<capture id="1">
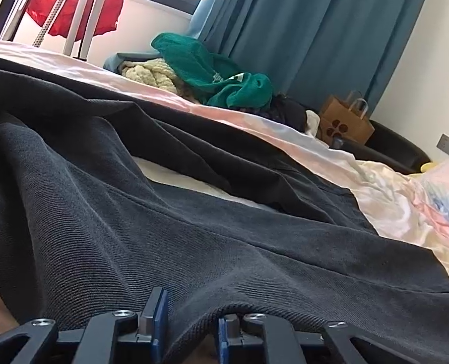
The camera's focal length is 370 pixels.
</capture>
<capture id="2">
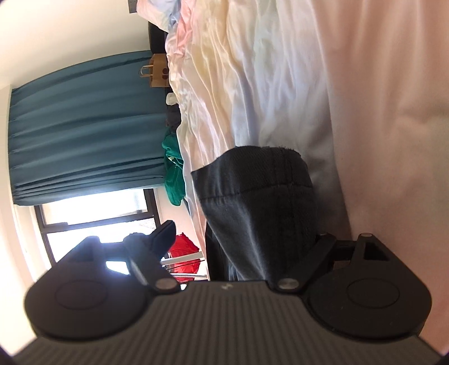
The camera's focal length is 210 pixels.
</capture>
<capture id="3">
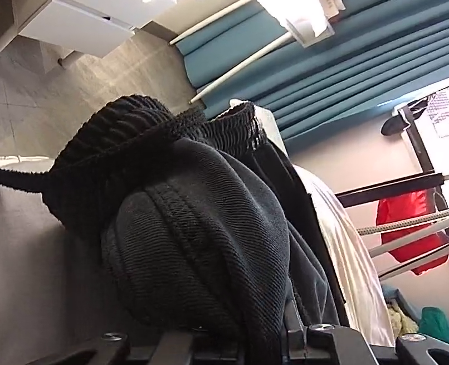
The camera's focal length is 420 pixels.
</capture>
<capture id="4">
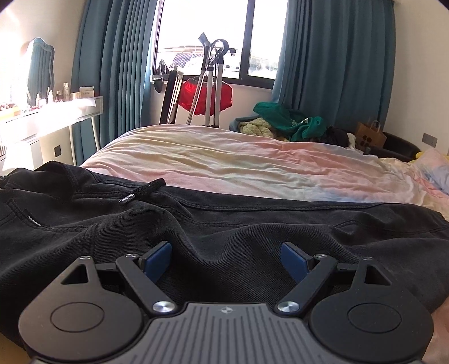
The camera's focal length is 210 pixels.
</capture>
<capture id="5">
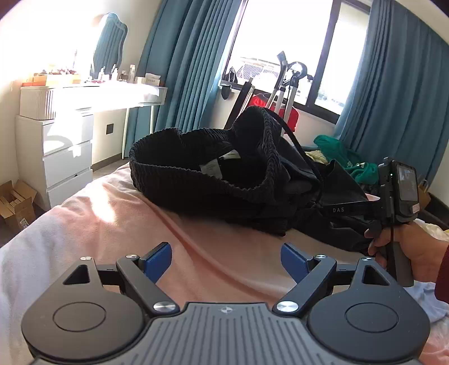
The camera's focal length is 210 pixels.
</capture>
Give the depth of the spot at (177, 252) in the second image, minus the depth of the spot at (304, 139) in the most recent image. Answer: -290 mm
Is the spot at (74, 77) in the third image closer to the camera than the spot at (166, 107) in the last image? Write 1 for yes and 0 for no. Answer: 1
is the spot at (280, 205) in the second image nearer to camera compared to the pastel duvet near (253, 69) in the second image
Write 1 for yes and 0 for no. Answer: 1
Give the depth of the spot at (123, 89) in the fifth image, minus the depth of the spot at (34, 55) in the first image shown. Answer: 575 mm
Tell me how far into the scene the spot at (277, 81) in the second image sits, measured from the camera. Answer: 188 mm
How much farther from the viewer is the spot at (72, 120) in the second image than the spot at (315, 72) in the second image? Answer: 1370 mm
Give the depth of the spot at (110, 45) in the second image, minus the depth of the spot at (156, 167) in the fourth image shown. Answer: 987 mm
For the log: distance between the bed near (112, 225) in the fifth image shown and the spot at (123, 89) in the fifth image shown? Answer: 1247 mm
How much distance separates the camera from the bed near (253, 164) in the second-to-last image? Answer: 523 mm
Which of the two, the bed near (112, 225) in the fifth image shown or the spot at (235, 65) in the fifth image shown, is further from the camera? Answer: The spot at (235, 65) in the fifth image shown
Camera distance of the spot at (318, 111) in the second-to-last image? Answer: 1752 mm
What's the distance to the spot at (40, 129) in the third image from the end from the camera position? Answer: 1121 mm
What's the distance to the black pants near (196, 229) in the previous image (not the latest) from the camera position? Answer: 227 mm
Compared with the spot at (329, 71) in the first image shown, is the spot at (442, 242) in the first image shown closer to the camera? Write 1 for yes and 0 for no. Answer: 1
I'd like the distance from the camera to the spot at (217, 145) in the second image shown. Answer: 423 mm
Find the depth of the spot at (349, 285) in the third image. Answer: 657 mm
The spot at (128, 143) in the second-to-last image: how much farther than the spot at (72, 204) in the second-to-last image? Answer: 328 mm
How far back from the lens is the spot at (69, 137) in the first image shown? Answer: 294 mm
